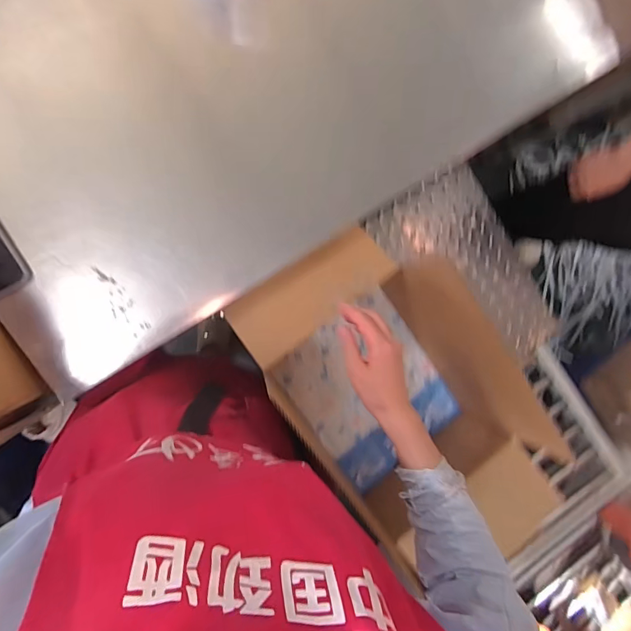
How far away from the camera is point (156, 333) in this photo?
57.4cm

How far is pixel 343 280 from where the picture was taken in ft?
2.103

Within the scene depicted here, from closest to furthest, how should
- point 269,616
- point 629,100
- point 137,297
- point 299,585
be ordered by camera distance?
point 269,616 < point 299,585 < point 137,297 < point 629,100

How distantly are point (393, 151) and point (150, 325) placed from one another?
2515 millimetres

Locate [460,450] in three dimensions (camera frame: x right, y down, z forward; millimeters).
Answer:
(269, 250, 763)

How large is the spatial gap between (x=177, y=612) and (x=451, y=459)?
2.190 feet

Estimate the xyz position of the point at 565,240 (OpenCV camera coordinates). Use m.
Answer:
(0.935, -0.280, 1.545)

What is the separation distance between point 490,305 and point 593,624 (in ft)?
2.977

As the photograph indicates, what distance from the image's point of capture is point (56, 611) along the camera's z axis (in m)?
0.197

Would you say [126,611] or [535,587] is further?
[535,587]

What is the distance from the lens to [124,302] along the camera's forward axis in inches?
22.07

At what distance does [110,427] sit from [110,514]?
0.235 meters

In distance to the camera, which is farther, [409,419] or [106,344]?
[106,344]

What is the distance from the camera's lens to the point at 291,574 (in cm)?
26.3

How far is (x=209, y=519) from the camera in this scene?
27.1 centimetres

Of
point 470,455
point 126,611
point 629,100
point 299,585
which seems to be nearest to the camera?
point 126,611

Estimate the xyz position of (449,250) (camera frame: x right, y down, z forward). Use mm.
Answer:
(316, -154, 975)

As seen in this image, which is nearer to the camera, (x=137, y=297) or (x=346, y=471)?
(x=137, y=297)

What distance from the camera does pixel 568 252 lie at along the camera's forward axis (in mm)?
1570

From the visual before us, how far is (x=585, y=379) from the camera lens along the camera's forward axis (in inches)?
60.42

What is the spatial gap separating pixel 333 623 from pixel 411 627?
0.059 m

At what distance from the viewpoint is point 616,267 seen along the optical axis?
1623mm

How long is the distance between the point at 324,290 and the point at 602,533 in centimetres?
103.9
